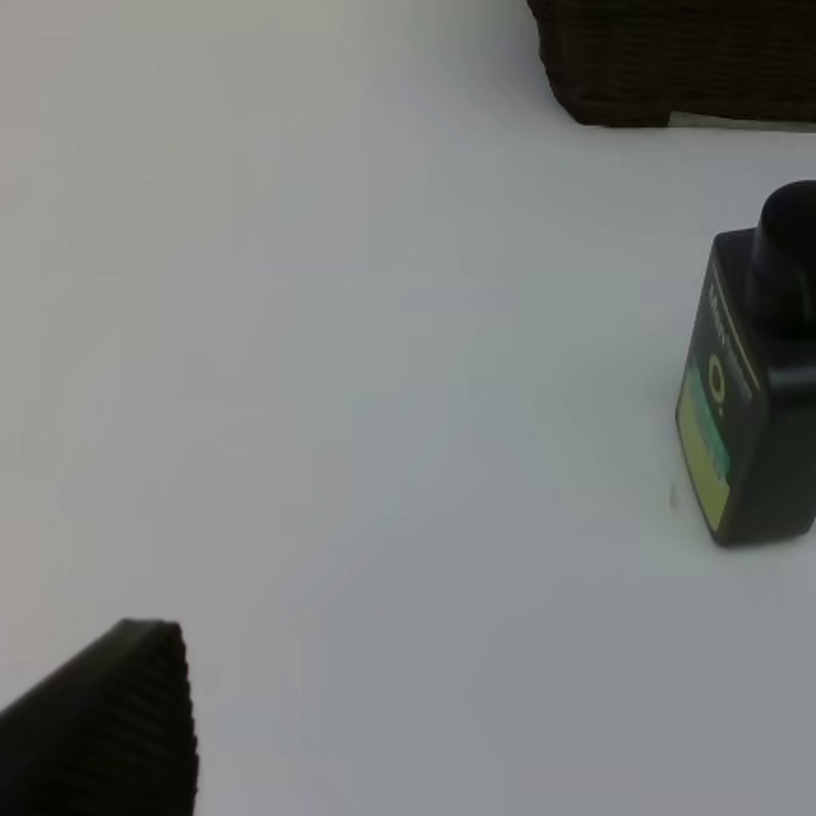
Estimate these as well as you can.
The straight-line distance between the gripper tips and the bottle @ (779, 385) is 0.218 metres.
